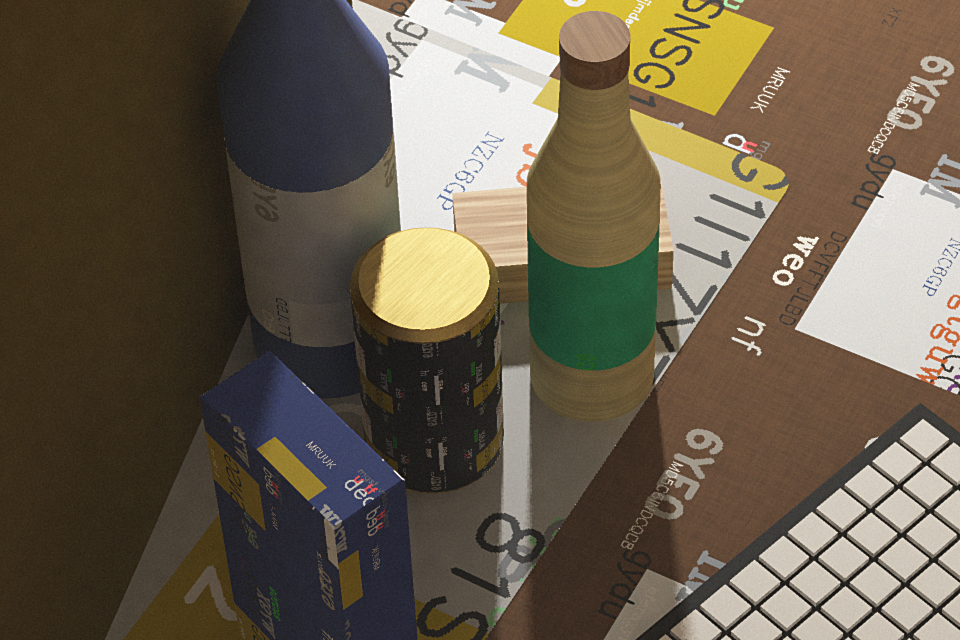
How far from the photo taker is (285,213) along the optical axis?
1.277 meters

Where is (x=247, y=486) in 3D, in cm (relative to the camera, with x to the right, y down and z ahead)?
(-9.5, 6.8, 117.3)

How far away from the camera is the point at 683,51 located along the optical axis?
4.987 ft

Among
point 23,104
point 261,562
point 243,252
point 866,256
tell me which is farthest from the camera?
point 866,256

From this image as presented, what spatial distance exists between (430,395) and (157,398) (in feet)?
0.411

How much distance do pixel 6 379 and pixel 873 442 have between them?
17.15 inches

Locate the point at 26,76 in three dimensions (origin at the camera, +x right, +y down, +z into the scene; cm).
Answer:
(-16.8, -9.0, 106.2)

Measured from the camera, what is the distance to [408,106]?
150.0 centimetres

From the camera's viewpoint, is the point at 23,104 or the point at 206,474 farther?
the point at 206,474

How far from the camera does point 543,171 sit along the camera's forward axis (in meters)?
1.261

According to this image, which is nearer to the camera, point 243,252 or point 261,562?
point 261,562

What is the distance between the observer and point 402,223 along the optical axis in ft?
4.755

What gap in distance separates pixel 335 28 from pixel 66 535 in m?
0.244

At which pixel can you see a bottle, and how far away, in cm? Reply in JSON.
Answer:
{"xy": [593, 235], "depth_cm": 126.1}

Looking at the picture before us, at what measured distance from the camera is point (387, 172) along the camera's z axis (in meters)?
1.288

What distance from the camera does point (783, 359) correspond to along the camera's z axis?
138.9cm

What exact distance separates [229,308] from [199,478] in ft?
0.281

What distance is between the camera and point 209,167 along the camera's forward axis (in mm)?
1303
